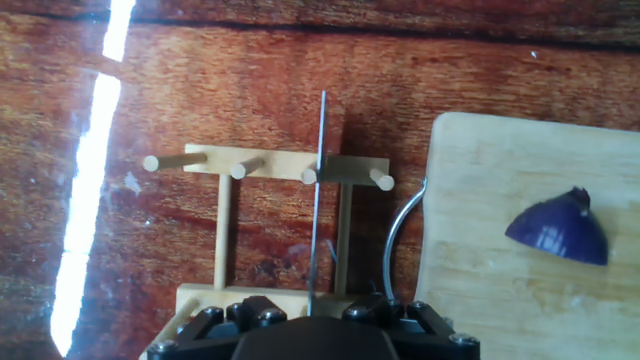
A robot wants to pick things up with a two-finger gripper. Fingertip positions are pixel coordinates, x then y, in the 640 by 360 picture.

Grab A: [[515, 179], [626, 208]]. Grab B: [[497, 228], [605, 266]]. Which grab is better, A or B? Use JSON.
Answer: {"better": "B", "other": "slips"}

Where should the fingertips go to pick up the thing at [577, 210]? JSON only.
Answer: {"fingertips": [[553, 273], [568, 175]]}

